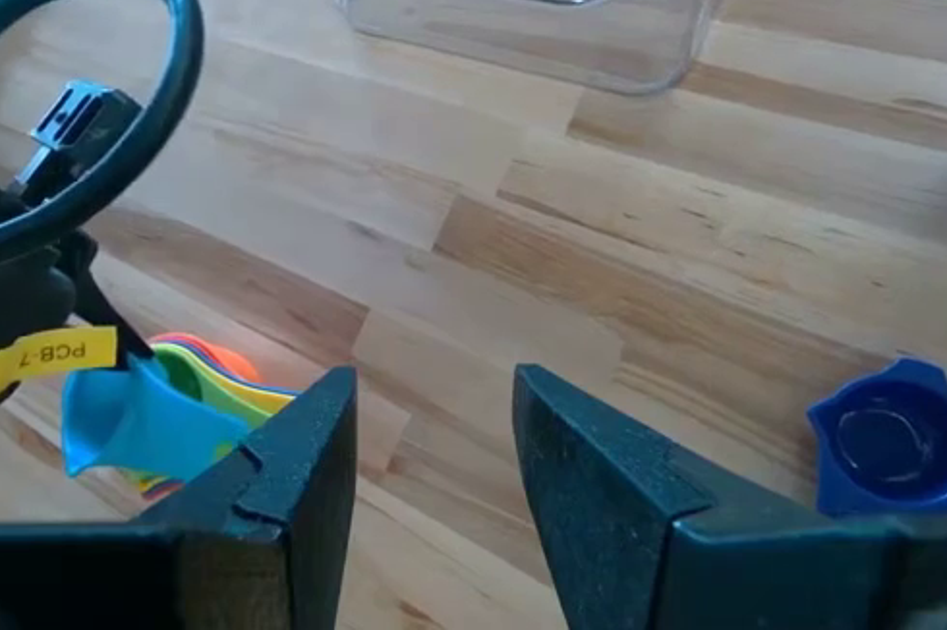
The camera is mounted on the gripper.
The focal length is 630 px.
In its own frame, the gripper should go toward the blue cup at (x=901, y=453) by 0.210 m right and 0.104 m down.
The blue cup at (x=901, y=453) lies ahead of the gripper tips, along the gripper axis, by 0.126 m.
